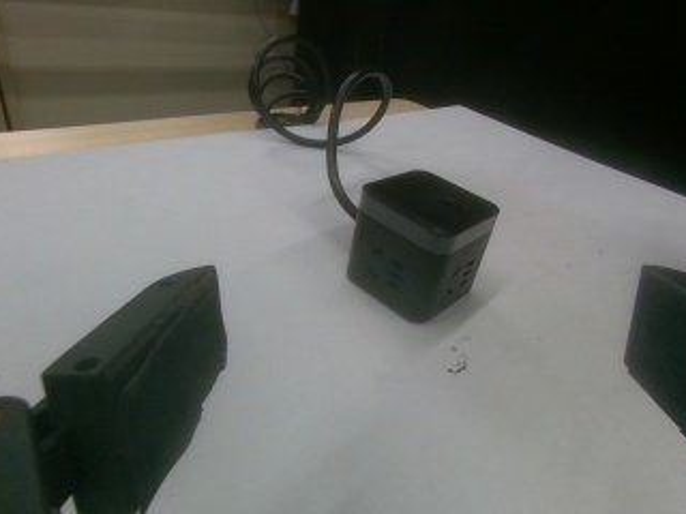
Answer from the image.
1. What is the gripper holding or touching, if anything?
The gripper isn't holding or touching anything.
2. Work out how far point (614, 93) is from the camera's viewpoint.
64.3 centimetres
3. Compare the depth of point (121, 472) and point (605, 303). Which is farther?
Point (605, 303)
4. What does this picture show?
A black cube-shaped power strip with a coiled cord sits on a white tabletop, with dark gripper jaws at the left and right edges.
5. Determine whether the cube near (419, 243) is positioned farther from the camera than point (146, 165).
No
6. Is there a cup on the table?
No, there's no cup.
